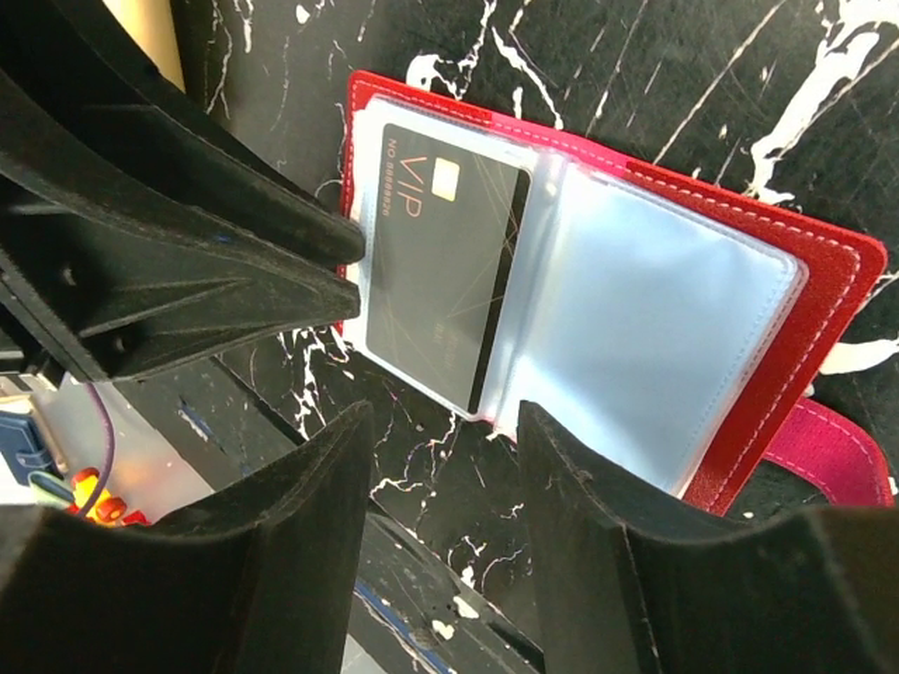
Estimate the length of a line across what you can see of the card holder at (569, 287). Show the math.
Real size: about 14.2 cm
Edges: (362, 225), (803, 379)
Apparent size = sqrt((803 - 362)^2 + (379 - 225)^2) = 467 px
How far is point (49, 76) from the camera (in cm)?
14.2
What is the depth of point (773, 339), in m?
0.13
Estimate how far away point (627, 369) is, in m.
0.15
